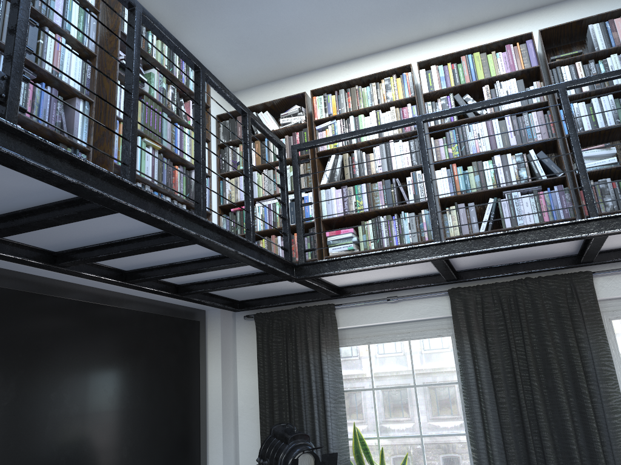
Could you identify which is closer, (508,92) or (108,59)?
(108,59)

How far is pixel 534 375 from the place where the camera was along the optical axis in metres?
3.47

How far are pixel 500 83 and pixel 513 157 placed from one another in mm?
588

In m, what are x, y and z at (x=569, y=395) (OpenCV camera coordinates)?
(1.64, 1.17, 3.40)

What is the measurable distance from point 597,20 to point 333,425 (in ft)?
11.4

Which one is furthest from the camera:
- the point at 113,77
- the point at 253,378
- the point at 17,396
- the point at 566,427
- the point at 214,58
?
the point at 214,58

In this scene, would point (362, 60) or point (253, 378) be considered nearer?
point (253, 378)

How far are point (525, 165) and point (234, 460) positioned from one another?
3046 millimetres

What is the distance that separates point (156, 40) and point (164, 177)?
0.98 meters

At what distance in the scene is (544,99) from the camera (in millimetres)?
3803

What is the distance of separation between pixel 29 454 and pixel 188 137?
2.10 m

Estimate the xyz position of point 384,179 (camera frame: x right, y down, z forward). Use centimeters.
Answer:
(57, -25, 419)

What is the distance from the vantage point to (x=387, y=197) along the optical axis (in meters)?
4.03

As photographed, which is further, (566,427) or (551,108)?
(551,108)

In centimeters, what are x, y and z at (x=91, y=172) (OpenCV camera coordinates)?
(-74, -13, 182)

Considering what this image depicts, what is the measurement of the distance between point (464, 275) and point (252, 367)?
1.82 m

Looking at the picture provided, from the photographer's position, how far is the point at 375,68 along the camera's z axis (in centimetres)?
468

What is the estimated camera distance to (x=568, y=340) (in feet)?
11.4

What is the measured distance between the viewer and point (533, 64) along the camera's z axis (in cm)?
391

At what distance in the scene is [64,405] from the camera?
2.82 meters

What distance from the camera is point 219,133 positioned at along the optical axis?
15.7 ft

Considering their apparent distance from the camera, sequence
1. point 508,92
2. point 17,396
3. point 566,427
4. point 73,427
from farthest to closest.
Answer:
1. point 508,92
2. point 566,427
3. point 73,427
4. point 17,396

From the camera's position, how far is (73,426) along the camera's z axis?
285cm
